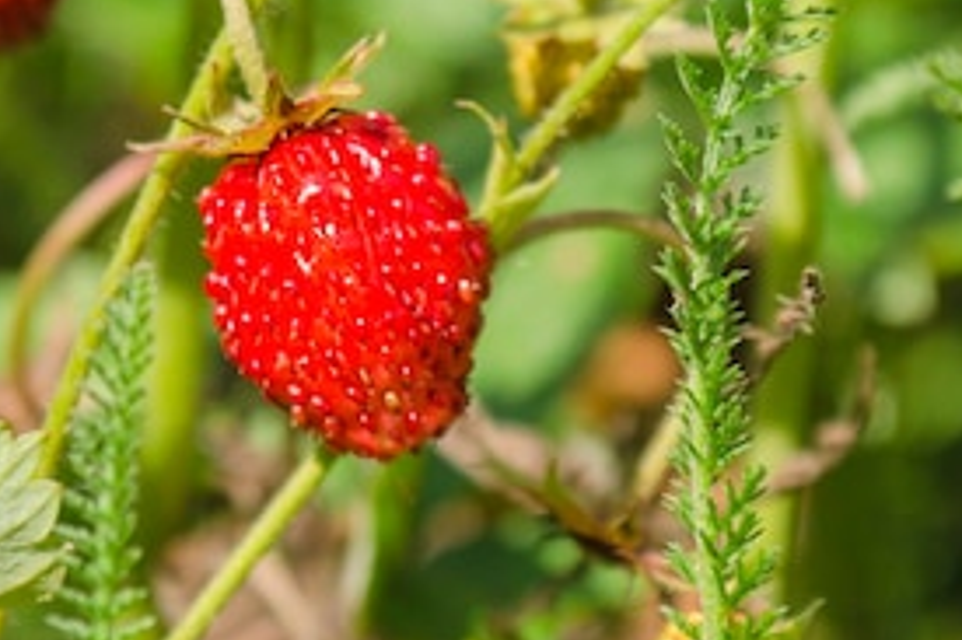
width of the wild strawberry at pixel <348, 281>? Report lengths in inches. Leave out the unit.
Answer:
0.5
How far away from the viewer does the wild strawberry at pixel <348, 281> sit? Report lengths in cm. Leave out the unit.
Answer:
17.6
